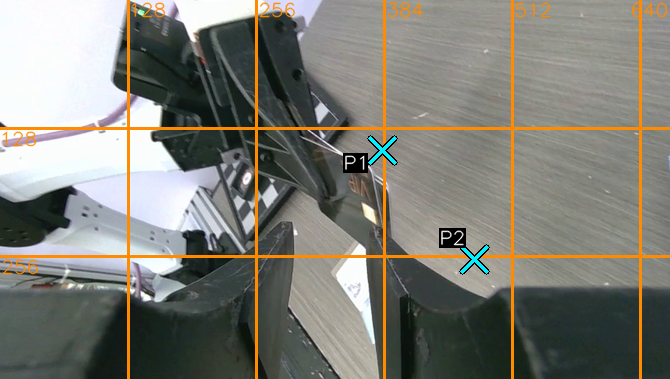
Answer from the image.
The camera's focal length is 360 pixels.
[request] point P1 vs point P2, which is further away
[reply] The farther one is point P1.
